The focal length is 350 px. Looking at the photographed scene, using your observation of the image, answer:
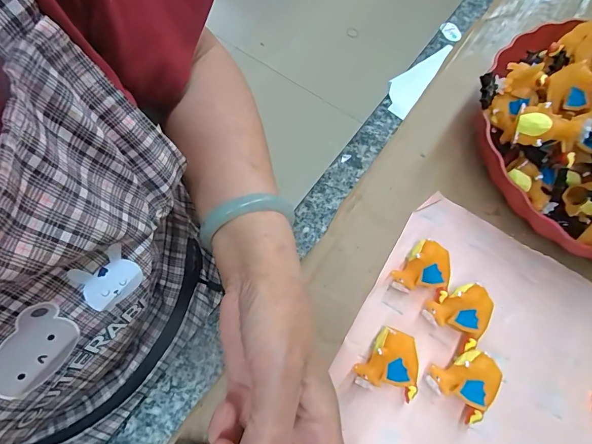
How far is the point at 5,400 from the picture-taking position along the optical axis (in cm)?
17.7

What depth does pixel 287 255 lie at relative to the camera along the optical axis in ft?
0.680

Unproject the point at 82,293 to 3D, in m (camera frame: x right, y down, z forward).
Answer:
(-0.116, 0.039, 0.193)

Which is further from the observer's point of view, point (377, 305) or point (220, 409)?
point (377, 305)

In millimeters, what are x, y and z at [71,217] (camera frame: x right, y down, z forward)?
(-103, -2, 162)

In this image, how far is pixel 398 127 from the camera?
34.9cm

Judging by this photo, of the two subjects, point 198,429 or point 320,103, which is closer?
point 198,429

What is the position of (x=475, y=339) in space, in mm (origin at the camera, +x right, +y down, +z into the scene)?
(128, 84, 254)

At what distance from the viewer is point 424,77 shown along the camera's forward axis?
0.420m

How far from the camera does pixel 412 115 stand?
35.3cm

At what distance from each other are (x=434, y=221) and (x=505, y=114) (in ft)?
0.355

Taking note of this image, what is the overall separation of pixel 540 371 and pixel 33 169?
13.59 inches

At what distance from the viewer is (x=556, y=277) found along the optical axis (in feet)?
0.957

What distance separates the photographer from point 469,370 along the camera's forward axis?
0.796 ft

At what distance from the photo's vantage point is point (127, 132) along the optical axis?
189mm

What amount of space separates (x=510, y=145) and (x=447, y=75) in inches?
4.61

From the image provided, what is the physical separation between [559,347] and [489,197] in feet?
0.428

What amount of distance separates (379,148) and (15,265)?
0.961 feet

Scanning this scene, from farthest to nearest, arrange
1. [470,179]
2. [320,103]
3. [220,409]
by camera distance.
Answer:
[320,103]
[470,179]
[220,409]

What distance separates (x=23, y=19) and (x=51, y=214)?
7.8cm

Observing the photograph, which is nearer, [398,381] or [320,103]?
[398,381]

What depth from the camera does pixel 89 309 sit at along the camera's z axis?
0.647 ft

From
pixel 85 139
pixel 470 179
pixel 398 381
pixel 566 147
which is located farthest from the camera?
pixel 470 179
